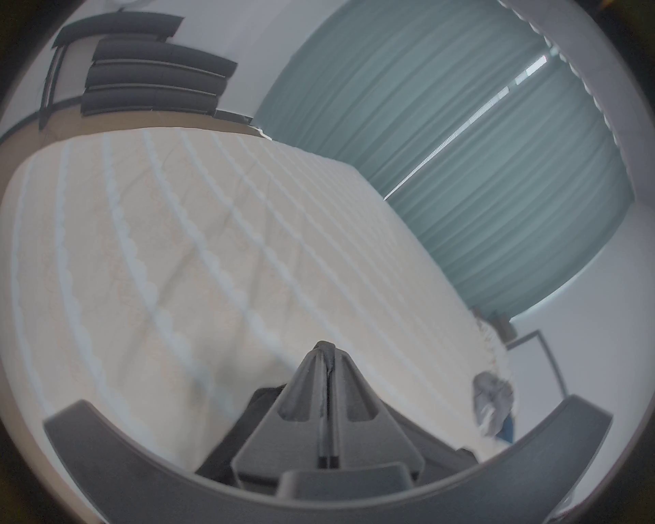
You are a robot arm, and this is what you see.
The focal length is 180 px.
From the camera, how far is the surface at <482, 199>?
About 103.4 centimetres.
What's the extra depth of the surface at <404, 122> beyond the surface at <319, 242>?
About 75.7 centimetres.
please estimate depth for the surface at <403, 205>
About 133.1 centimetres.
